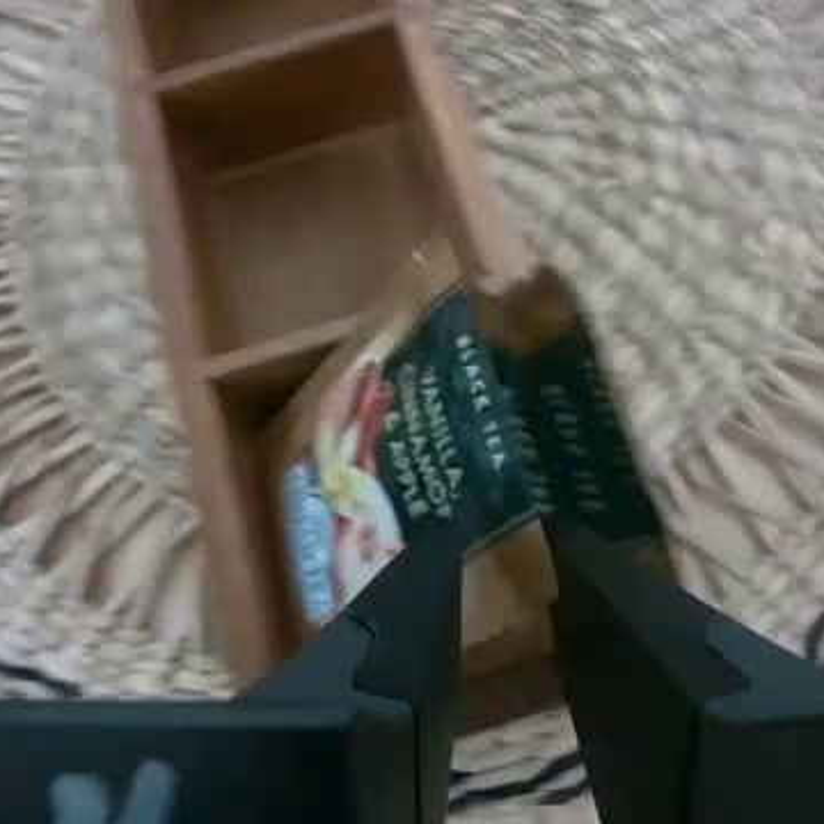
For alignment with the wooden tray @ (296, 117), the direction of travel is left.
The along-axis distance from the fingertips to the wooden tray @ (296, 117) works out to 122mm.
